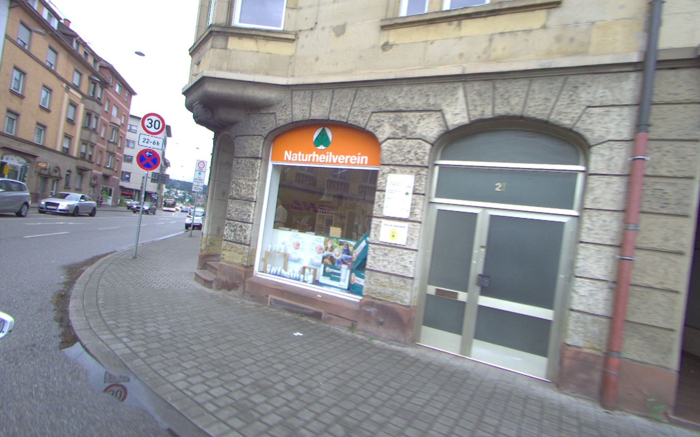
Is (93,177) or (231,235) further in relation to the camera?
(93,177)

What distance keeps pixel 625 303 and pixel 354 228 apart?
638cm

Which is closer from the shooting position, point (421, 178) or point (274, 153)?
point (421, 178)

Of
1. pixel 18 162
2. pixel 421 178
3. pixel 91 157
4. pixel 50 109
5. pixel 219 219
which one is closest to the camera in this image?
pixel 421 178

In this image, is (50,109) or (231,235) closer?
(231,235)

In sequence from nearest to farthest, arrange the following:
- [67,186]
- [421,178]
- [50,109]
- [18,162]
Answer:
1. [421,178]
2. [18,162]
3. [50,109]
4. [67,186]

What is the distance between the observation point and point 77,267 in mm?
8057

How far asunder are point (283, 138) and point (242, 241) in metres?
1.96

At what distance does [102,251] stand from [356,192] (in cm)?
845

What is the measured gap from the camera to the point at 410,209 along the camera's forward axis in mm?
5162

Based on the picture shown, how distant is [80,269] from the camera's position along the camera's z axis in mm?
7677

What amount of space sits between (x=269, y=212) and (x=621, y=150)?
213 inches

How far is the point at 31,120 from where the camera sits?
3008 centimetres

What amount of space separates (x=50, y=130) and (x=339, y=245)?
130ft

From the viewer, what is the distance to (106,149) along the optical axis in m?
46.2

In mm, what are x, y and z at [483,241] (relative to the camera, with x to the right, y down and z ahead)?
(1839, 174, 4991)

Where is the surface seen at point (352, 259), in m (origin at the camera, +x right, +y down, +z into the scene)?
(0.01, 0.52, 6.20)

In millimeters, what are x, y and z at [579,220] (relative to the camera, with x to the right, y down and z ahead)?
(2819, -96, 4440)

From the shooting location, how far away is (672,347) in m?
3.72

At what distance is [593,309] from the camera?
13.4 ft

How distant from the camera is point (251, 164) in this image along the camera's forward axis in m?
6.59

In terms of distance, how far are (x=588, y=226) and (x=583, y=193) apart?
1.60 ft

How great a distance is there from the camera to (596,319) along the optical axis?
4.07 metres
